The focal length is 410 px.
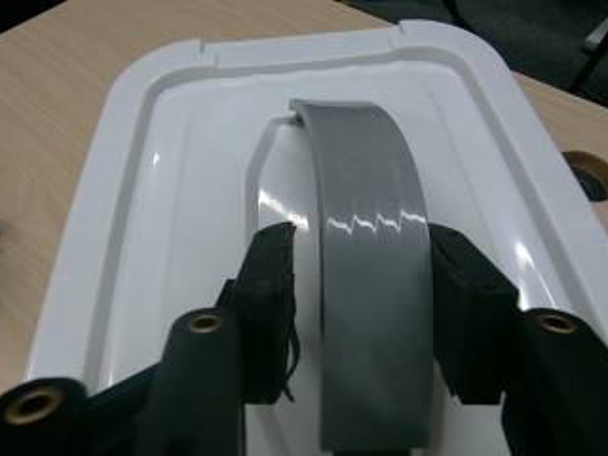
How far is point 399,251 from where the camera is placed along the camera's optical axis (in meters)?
0.09

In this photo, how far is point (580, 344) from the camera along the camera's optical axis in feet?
0.21

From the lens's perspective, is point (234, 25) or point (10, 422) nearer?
point (10, 422)

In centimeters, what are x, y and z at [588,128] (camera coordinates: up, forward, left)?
(8.1, 32.6, -23.2)

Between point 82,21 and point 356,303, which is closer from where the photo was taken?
point 356,303

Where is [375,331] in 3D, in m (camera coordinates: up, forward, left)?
(-0.023, 0.090, -0.016)

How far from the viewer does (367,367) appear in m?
0.09

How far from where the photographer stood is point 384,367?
3.53 inches

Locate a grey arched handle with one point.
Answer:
(363, 190)

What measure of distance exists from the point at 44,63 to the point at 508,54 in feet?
4.65

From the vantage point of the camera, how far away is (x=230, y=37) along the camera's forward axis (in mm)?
421

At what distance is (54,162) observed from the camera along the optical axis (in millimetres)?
340

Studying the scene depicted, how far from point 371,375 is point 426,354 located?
0.01m

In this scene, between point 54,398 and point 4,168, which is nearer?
point 54,398

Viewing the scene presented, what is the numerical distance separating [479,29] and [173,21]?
136.7 centimetres

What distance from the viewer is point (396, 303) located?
0.299ft

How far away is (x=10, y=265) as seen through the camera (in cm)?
29.0

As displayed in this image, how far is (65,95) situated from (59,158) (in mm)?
80
